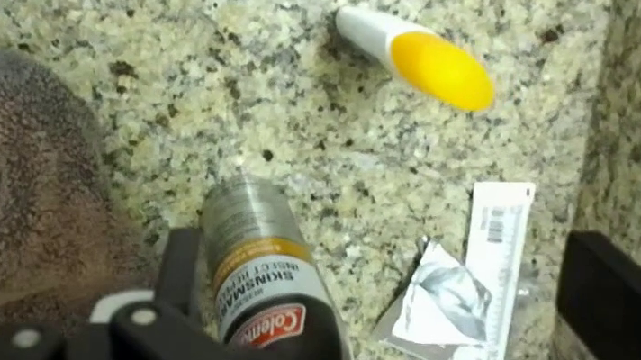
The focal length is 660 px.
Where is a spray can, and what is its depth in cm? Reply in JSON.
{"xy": [276, 316], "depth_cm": 25.1}
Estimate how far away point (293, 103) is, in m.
0.36
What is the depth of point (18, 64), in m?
0.30
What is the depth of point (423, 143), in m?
0.39
